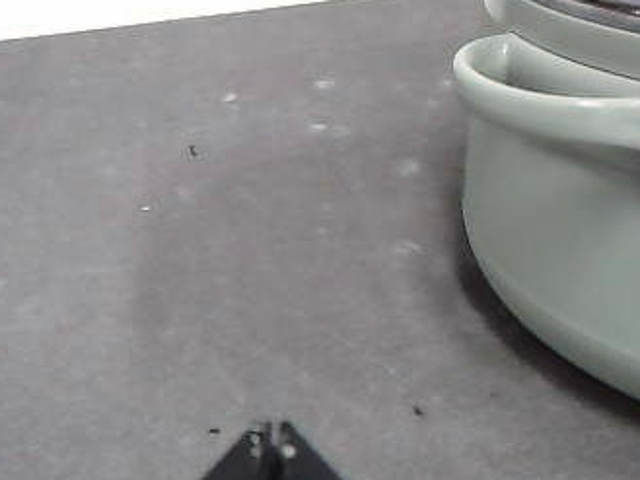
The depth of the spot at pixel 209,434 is 11.9 inches.
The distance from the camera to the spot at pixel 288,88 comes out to 23.3 inches.
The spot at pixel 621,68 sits 9.5 inches from the camera.
